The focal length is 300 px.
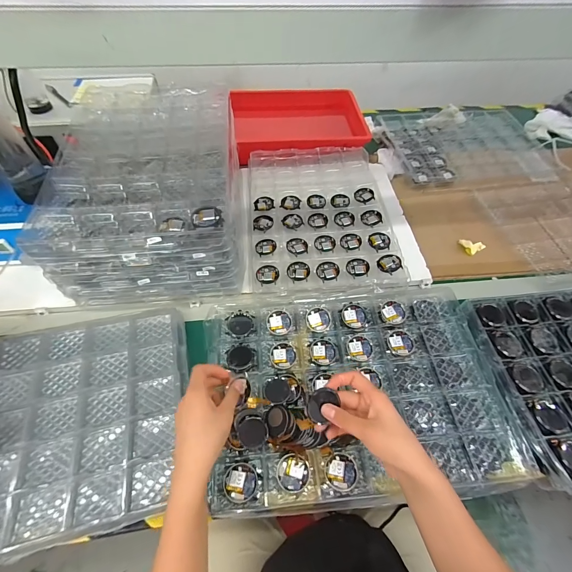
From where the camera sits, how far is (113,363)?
0.503 m

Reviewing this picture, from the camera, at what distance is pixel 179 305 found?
1.846 feet

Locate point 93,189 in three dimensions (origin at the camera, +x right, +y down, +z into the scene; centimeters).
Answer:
(-32.8, -16.4, 51.0)

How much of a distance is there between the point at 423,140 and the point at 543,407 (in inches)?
29.73

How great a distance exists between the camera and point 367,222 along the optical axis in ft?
2.165

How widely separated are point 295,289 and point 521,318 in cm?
42.0

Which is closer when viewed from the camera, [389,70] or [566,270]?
[566,270]

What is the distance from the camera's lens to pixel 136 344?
517 millimetres

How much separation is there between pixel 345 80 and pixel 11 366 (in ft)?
7.671

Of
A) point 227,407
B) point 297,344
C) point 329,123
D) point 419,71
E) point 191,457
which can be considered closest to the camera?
point 191,457

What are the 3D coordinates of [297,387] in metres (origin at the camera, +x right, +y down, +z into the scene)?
(0.018, 0.159, 0.472)

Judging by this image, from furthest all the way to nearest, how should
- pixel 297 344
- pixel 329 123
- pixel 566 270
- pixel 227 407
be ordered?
pixel 329 123 > pixel 566 270 > pixel 297 344 > pixel 227 407

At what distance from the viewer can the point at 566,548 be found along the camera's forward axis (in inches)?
37.25

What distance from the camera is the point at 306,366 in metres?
0.504

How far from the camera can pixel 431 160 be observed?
2.699ft

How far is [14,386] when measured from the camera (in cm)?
47.2

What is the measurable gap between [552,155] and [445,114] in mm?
324

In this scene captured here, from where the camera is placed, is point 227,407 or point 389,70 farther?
point 389,70

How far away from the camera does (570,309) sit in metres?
0.564

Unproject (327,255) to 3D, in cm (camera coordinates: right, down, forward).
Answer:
(8.6, -6.2, 61.4)

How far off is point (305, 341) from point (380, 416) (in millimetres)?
208

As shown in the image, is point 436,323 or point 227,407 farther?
point 436,323

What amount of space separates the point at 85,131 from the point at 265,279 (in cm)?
45.5
